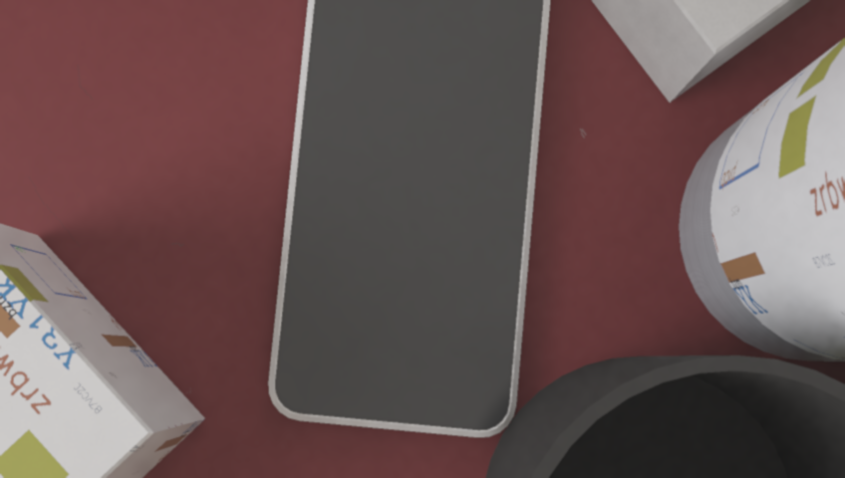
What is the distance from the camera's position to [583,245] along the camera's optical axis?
351 millimetres

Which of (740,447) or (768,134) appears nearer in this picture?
(768,134)

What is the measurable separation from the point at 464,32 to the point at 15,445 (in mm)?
167

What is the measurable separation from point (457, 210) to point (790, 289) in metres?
0.108

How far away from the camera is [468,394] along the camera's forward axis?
33.9 cm

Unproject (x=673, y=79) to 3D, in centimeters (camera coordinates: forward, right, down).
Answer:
(33.8, 7.0, -4.5)

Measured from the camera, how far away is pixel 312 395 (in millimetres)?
339

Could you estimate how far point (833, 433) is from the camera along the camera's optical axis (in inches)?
10.83

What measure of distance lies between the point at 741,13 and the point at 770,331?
0.081 m

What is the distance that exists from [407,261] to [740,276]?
0.095 metres

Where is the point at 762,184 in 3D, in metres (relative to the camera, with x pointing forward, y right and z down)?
(0.263, 0.074, -0.012)

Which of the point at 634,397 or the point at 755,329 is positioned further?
the point at 634,397

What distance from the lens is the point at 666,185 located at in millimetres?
353

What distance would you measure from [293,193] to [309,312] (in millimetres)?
34

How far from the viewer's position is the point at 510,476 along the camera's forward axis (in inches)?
10.78

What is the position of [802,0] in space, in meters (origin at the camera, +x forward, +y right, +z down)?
(0.334, 0.106, -0.066)

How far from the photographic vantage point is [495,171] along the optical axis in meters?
0.345

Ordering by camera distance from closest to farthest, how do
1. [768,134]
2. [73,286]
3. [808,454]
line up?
[768,134] < [808,454] < [73,286]

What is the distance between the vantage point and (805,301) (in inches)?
10.32

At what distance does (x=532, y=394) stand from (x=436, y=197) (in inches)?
2.49

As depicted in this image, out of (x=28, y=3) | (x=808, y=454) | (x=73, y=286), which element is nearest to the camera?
(x=808, y=454)

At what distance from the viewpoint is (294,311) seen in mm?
341
